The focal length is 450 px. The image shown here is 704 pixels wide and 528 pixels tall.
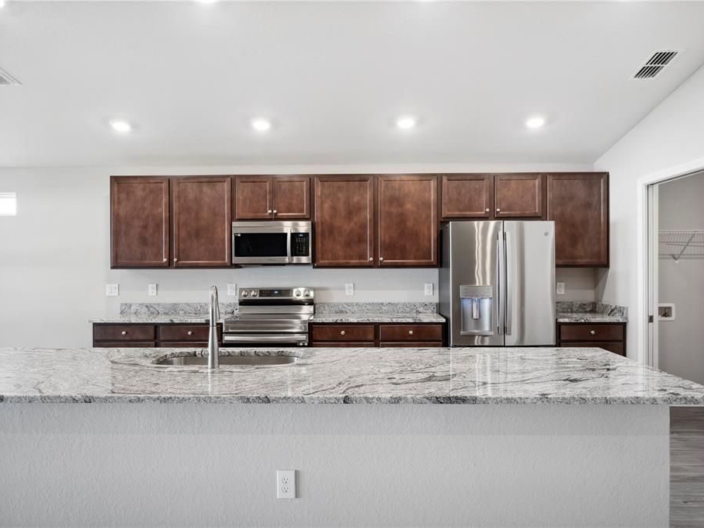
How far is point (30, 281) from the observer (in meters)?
4.63

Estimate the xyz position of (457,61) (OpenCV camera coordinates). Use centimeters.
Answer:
(72, -137, 307)

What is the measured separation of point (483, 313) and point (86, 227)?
3985 millimetres

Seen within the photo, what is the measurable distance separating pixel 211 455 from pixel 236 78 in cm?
256

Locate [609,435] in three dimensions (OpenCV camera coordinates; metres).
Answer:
(0.97, 0.65, 1.71)

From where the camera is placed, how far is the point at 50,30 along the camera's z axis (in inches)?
109

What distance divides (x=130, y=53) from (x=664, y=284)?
16.9 feet

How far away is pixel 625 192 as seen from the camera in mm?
3989

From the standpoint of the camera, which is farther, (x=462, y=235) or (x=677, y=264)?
(x=677, y=264)

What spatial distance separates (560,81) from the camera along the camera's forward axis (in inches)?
129

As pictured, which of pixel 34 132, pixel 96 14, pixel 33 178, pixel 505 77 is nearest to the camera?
pixel 96 14

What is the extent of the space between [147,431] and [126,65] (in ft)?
8.21

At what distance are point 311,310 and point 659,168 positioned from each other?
125 inches

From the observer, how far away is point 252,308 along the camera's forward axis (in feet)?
14.7

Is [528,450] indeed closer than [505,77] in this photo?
Yes

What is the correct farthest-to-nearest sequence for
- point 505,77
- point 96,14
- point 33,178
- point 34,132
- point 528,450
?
1. point 33,178
2. point 34,132
3. point 505,77
4. point 96,14
5. point 528,450

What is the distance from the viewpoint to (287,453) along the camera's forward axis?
1.76m

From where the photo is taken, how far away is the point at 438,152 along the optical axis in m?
4.31

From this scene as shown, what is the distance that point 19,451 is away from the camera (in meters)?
1.79

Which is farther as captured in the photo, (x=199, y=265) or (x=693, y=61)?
(x=199, y=265)

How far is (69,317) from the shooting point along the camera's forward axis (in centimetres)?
463

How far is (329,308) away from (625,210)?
2.86m

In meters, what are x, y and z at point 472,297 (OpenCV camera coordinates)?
(1.01, 0.28, 3.81)
